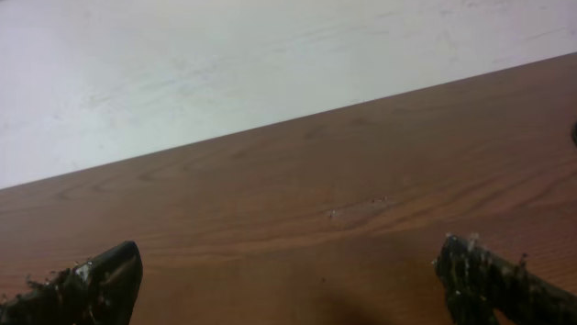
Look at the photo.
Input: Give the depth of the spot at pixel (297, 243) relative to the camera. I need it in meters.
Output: 0.325 m
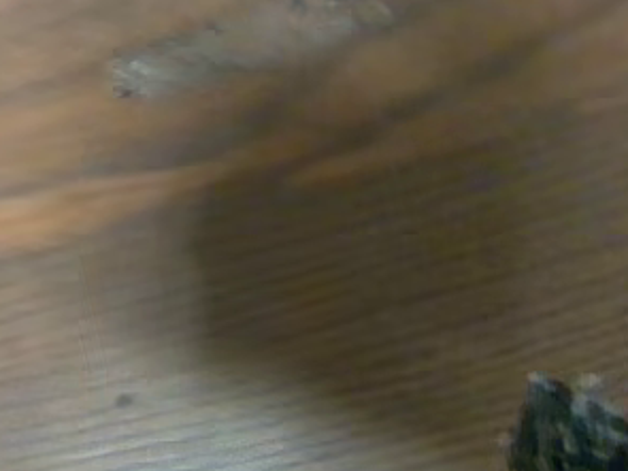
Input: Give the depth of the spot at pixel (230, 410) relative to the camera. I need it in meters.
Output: 0.177 m
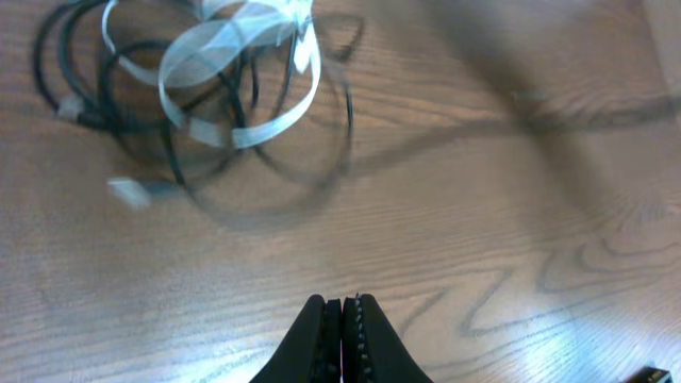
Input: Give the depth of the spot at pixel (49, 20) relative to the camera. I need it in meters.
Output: 0.246 m
